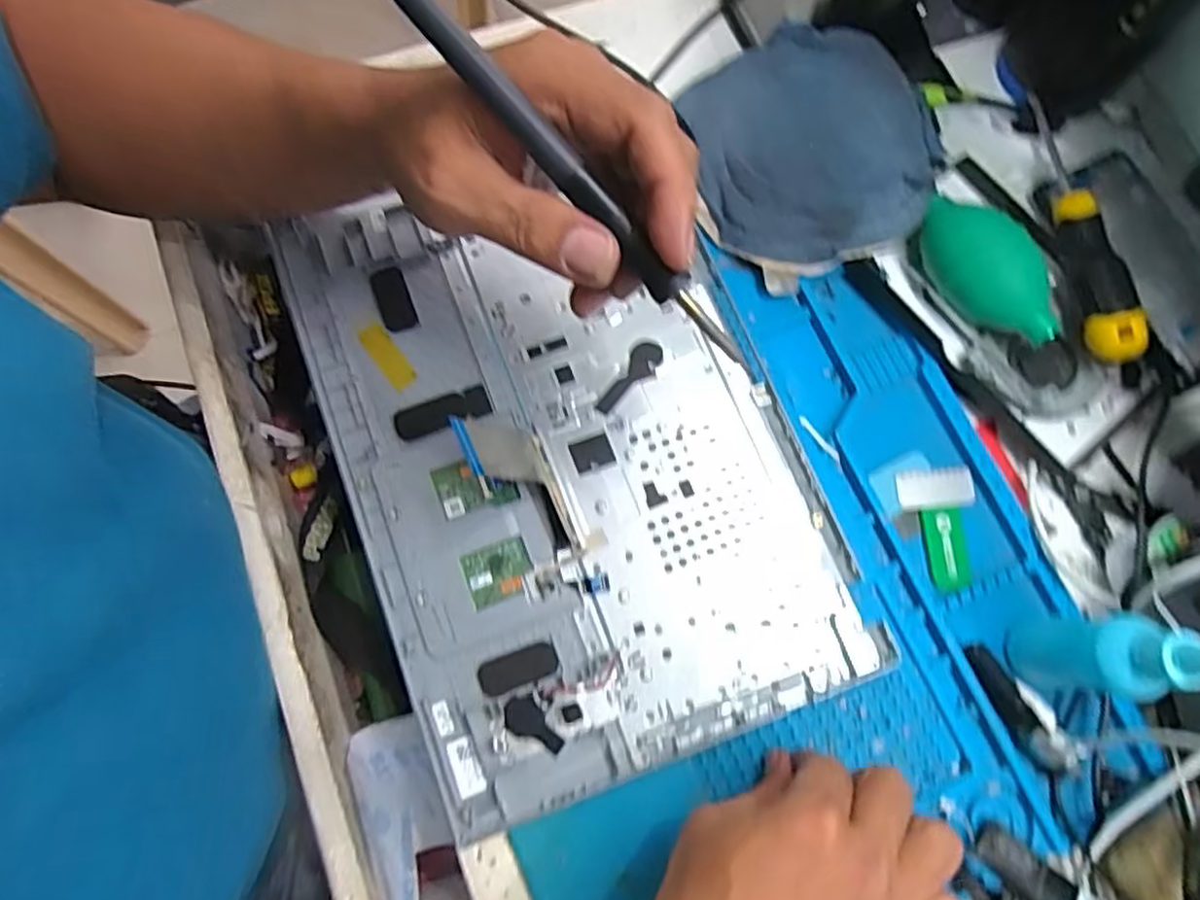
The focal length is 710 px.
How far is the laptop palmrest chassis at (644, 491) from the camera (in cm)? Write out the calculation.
Edges: (371, 209), (605, 790)
True size across the line of sight ~ 34.5 cm
Size in pixels = sqrt((605 - 371)**2 + (790 - 209)**2) = 626 px
Distance = focal length * true size / size in pixels = 710 * 34.5 / 626 = 39.1 cm
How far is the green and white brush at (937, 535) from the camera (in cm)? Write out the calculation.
Edges: (930, 467), (951, 592)
True size across the line of sight ~ 7.1 cm
Size in pixels = sqrt((951 - 930)**2 + (592 - 467)**2) = 127 px
Distance = focal length * true size / size in pixels = 710 * 7.1 / 127 = 39.7 cm
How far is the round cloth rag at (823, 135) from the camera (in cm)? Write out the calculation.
Edges: (677, 115), (932, 115)
True size across the line of sight ~ 15.6 cm
Size in pixels = 932 - 677 = 255 px
Distance = focal length * true size / size in pixels = 710 * 15.6 / 255 = 43.4 cm
